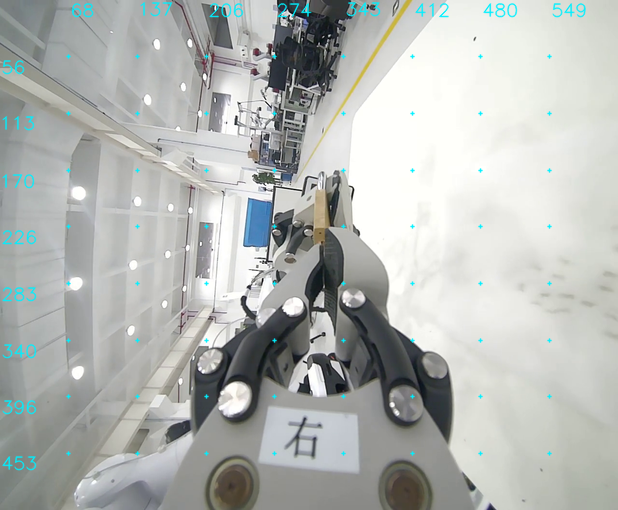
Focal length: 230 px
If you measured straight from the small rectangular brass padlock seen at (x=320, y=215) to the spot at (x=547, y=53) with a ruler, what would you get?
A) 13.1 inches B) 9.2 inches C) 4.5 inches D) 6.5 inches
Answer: B
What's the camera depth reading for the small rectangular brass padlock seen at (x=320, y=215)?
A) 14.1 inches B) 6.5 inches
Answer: B
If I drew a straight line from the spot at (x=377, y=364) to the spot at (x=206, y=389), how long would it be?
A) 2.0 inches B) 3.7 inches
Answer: A
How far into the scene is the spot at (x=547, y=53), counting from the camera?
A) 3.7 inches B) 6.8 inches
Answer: B
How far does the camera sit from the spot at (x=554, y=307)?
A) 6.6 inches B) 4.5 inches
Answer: A
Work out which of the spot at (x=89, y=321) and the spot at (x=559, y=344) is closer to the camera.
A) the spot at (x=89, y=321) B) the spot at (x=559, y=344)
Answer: B
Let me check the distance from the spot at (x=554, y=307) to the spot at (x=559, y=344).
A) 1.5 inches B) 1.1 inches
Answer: B
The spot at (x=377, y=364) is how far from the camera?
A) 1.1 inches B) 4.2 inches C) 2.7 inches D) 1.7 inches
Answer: C
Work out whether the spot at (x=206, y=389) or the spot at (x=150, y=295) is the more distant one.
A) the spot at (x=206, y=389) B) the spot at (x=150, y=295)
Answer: B
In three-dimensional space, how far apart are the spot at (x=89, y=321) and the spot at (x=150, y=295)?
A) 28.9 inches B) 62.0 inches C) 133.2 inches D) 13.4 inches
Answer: B
